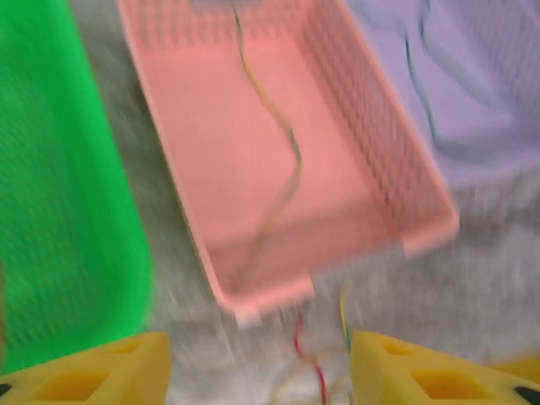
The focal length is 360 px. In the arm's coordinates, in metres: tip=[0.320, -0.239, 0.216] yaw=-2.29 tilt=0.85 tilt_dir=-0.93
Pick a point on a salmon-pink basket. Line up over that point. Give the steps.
Salmon-pink basket: at (371, 195)
Where the gripper would land: (198, 356)
Gap right in the picture ~ 0.169 m
Gap up in the picture ~ 0.158 m
Picture right, in the arm's axes = (cos(yaw), sin(yaw)) = (cos(-2.29), sin(-2.29)) = (-0.659, -0.752)
Picture up, in the arm's axes = (-sin(yaw), cos(yaw)) = (0.752, -0.659)
Move = gap right * picture right + gap up * picture up = 0.169 * (-0.659, -0.752) + 0.158 * (0.752, -0.659) = (0.007, -0.231) m
Goal = tip + move = (0.320, -0.239) + (0.007, -0.231) = (0.327, -0.470) m
Distance to move = sqrt(0.007**2 + (-0.231)**2) = 0.231 m
Lined up before moving (within 0.02 m)? 0.231 >= 0.02, so no
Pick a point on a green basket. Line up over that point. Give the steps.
Green basket: at (45, 194)
Where the gripper would land: (198, 356)
Gap right in the picture ~ -0.136 m
Gap up in the picture ~ 0.127 m
Picture right, in the arm's axes = (cos(yaw), sin(yaw)) = (cos(-2.29), sin(-2.29)) = (-0.659, -0.752)
Picture up, in the arm's axes = (-sin(yaw), cos(yaw)) = (0.752, -0.659)
Move = gap right * picture right + gap up * picture up = -0.136 * (-0.659, -0.752) + 0.127 * (0.752, -0.659) = (0.185, 0.019) m
Goal = tip + move = (0.320, -0.239) + (0.185, 0.019) = (0.505, -0.220) m
Distance to move = sqrt(0.185**2 + 0.019**2) = 0.186 m
Lined up before moving (within 0.02 m)? 0.186 >= 0.02, so no
